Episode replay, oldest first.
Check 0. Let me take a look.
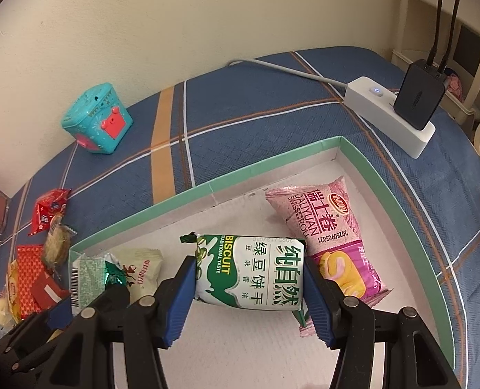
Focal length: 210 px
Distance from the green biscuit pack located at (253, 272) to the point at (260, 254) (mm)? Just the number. 11
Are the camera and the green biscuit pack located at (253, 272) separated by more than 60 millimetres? yes
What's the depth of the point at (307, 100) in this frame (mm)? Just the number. 237
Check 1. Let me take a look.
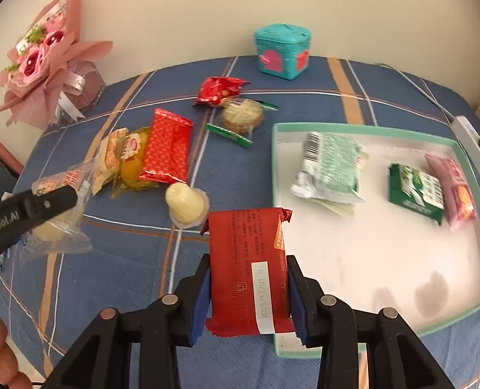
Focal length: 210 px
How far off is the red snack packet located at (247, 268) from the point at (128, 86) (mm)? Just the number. 523
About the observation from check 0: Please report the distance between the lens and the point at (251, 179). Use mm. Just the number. 178
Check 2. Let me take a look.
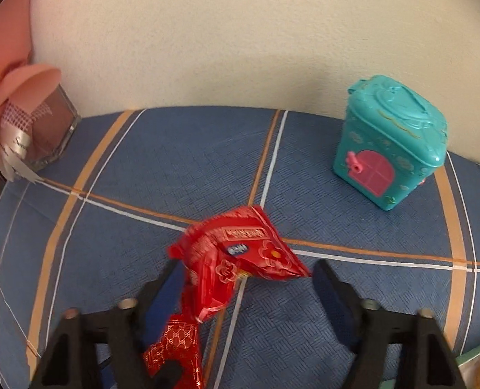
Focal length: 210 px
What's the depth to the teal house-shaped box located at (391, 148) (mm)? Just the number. 111
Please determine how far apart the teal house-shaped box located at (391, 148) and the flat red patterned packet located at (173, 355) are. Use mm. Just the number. 208
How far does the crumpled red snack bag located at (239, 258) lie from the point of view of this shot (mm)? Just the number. 121
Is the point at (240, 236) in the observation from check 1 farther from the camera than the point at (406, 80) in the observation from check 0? no
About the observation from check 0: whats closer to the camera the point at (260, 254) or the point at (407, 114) point at (260, 254)
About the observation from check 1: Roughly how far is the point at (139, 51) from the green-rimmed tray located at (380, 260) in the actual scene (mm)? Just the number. 608
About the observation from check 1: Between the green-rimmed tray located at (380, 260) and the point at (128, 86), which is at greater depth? point at (128, 86)
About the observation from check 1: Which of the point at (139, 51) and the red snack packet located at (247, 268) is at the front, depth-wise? red snack packet located at (247, 268)
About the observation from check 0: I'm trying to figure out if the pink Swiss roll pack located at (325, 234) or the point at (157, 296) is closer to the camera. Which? point at (157, 296)
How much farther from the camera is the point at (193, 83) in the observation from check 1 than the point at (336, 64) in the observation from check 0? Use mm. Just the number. 78
